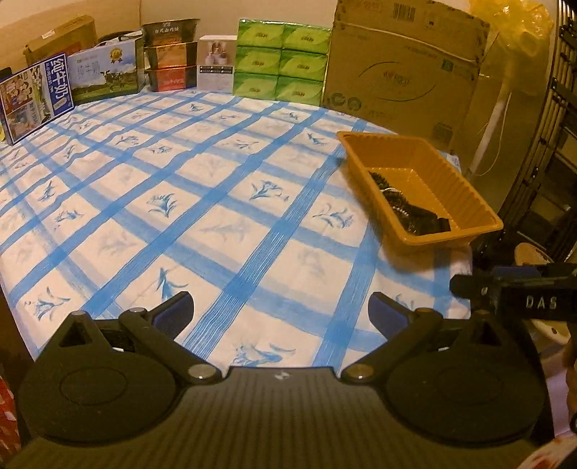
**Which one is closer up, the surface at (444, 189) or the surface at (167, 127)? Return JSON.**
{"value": "surface at (444, 189)"}

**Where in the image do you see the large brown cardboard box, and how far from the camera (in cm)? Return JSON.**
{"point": [404, 61], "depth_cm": 52}

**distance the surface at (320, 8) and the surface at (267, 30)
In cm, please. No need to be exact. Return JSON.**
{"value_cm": 59}

